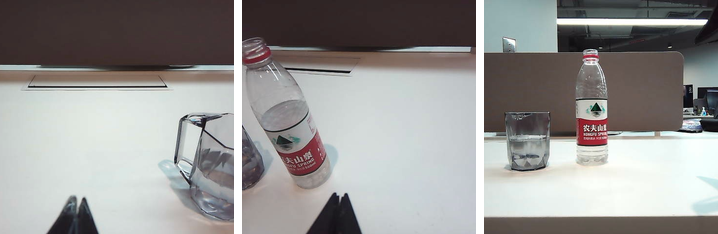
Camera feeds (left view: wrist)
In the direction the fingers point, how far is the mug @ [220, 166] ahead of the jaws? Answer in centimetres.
10.8cm
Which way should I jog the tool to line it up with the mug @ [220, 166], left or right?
Right
